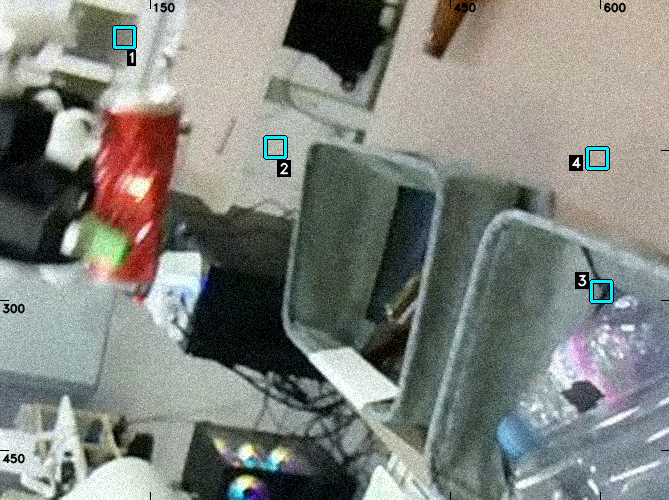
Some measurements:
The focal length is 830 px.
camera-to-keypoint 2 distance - 1.80m
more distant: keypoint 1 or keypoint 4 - keypoint 1
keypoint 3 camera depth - 0.61m
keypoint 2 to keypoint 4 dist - 1.20m
